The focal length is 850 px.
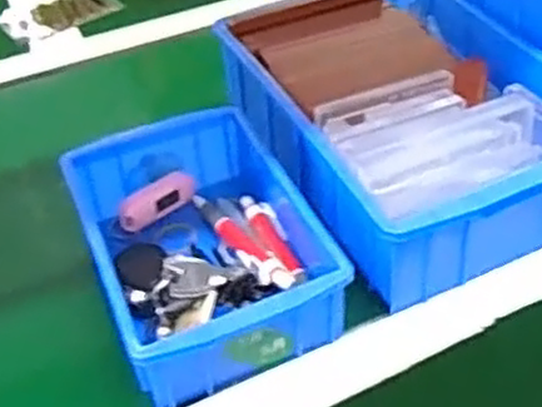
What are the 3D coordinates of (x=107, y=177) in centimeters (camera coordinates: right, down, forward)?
(-11.4, -1.9, 60.9)

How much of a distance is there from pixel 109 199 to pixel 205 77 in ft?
0.809

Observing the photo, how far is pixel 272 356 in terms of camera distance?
0.516m

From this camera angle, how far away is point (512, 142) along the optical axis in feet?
1.815

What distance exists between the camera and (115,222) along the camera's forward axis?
2.016 feet

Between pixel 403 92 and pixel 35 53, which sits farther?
pixel 35 53

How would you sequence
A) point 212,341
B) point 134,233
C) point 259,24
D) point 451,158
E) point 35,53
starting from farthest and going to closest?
point 35,53 → point 259,24 → point 134,233 → point 451,158 → point 212,341

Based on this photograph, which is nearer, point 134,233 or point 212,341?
point 212,341

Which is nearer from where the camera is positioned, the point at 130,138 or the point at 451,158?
the point at 451,158

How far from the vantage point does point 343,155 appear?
1.748 ft

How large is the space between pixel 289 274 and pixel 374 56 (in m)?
0.201

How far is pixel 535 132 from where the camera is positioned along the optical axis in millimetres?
576

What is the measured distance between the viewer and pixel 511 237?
1.823 ft

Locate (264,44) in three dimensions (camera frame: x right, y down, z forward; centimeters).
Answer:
(-0.5, -12.7, 67.0)

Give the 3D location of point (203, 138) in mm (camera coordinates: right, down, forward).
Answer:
(-49, -49, 631)

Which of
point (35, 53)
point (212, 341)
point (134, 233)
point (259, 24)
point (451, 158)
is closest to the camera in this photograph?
point (212, 341)

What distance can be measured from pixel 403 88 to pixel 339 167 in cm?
9.7

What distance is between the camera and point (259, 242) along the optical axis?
58.3cm

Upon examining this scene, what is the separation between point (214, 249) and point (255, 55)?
6.21 inches

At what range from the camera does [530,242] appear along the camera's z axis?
567 millimetres

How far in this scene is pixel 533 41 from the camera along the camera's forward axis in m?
0.639

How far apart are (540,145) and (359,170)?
0.410ft

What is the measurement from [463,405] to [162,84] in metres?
0.452
